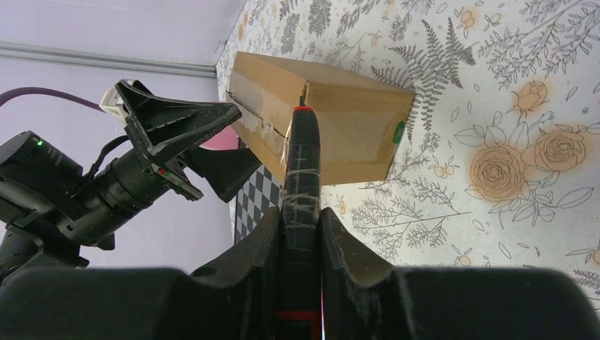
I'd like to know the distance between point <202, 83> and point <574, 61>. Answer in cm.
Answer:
roughly 97.4 centimeters
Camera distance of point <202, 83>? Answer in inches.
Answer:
roughly 39.1 inches
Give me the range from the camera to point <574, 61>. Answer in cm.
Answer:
roughly 18.3 centimeters
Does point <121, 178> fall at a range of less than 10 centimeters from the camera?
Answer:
no
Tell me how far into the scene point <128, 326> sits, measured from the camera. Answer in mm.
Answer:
roughly 30 millimeters
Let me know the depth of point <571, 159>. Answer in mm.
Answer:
roughly 187 millimeters
